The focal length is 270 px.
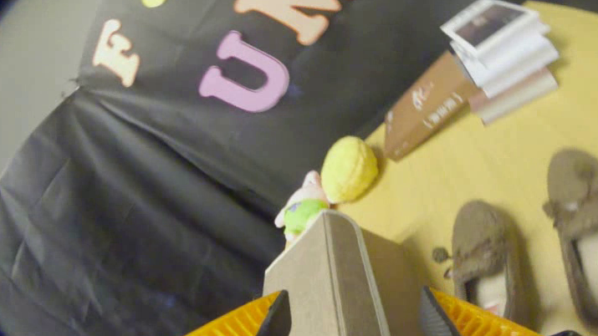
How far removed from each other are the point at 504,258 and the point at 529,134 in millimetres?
252

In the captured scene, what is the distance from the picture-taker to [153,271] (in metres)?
0.906

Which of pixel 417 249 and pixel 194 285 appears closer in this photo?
pixel 417 249

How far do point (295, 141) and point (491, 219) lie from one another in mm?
922

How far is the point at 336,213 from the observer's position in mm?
374

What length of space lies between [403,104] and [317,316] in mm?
633

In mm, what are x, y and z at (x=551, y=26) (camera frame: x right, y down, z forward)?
(540, -410, 338)

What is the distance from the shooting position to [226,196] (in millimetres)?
1252

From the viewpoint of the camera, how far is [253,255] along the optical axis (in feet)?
4.006

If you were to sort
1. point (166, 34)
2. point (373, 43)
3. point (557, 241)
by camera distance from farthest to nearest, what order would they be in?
point (166, 34), point (373, 43), point (557, 241)

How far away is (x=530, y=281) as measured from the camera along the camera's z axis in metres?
0.192

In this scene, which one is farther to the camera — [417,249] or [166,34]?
[166,34]

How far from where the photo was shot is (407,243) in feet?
1.402

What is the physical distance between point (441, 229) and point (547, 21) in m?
0.649

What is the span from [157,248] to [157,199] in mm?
250

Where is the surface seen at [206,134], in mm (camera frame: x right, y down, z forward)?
(-419, -171, 1174)

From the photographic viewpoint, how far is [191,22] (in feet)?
2.724

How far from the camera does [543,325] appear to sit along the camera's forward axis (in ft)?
0.465

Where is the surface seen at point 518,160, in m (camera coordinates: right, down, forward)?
(0.315, -0.019, 0.305)

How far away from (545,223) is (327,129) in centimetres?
87.7

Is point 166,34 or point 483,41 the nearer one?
point 483,41

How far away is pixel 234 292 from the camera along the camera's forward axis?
3.437ft

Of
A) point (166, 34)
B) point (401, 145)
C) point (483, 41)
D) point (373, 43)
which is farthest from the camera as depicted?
point (166, 34)
